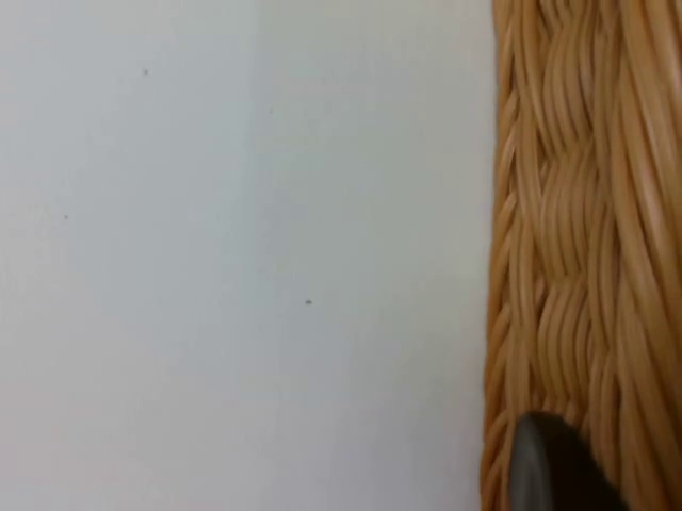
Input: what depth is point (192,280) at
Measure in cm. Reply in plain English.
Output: Point (192,280) lies at roughly 13.3cm from the camera.
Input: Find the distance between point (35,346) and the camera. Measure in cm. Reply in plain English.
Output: From the lens, point (35,346) is about 12.0cm away.
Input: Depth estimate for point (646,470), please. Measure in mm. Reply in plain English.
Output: The distance between the lens and point (646,470) is 94mm.
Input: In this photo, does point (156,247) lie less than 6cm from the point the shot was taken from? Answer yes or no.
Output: no
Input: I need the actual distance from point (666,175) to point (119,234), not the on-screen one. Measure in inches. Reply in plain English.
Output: The distance from point (666,175) to point (119,234) is 3.8in.
